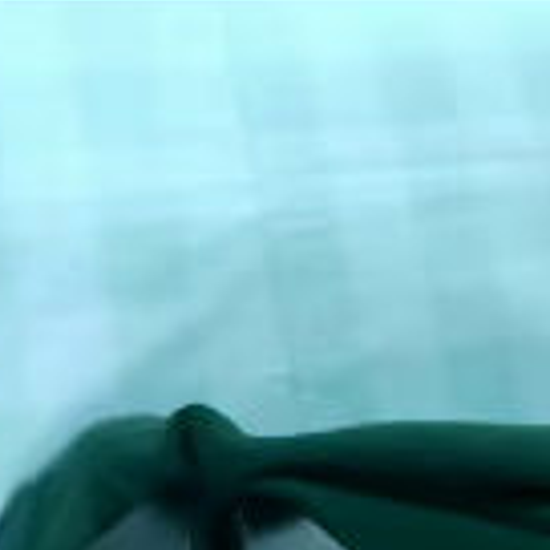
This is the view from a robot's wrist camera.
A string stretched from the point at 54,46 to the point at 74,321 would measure 14 centimetres.
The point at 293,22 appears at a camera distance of 51 centimetres.
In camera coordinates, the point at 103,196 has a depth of 45 centimetres.
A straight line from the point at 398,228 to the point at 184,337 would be 12 centimetres long.
